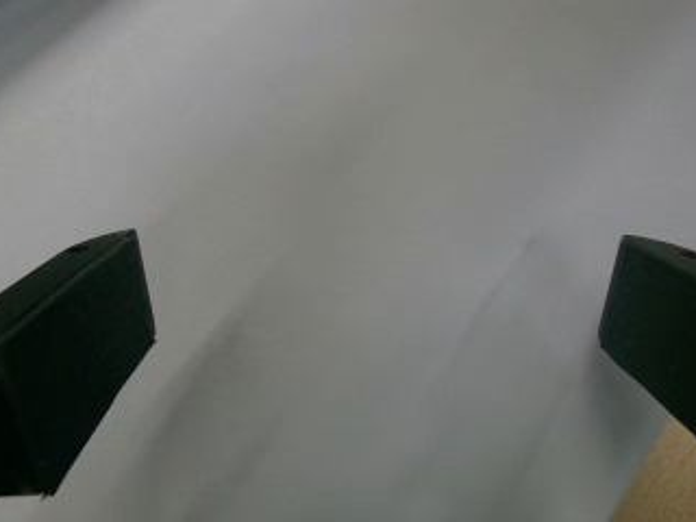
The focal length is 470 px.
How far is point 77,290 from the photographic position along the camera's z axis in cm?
7.0

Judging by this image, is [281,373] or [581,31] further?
[581,31]

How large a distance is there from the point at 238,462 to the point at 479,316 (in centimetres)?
6.5

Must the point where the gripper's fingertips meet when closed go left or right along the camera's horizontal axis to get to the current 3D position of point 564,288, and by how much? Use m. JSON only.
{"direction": "right", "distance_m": 0.044}

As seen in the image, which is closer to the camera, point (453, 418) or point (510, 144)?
point (453, 418)

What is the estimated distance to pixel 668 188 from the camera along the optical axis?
4.85 inches

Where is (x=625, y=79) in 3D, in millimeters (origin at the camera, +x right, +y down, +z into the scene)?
(81, -53, 138)

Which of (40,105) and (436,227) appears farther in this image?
(40,105)

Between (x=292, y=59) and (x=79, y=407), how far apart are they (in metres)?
0.119

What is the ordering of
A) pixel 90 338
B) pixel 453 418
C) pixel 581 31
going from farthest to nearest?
pixel 581 31
pixel 453 418
pixel 90 338

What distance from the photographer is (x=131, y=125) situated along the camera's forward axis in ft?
0.476

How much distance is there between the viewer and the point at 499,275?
11.7 cm

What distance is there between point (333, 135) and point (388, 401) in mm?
76

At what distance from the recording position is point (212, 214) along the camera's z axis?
0.131m

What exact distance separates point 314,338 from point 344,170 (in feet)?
0.158

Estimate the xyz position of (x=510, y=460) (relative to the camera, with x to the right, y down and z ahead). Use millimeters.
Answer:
(35, 43, 101)

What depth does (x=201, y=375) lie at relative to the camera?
11.4 centimetres

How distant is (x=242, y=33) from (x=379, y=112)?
5.7 centimetres

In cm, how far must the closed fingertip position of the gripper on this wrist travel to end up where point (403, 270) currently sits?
1.0

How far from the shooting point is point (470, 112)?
13.7cm

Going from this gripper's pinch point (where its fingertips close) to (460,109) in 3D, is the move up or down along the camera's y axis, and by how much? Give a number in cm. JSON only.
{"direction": "up", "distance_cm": 4.6}

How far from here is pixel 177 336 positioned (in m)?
0.118

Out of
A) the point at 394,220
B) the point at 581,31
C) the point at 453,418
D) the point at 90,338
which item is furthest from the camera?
the point at 581,31

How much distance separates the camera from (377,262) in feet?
0.398

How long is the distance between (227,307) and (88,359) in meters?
0.048

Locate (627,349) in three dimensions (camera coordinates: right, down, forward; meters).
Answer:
(0.050, 0.016, 0.084)

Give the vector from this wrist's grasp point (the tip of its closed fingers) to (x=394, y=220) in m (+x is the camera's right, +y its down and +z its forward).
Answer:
(0.003, -0.013, 0.014)
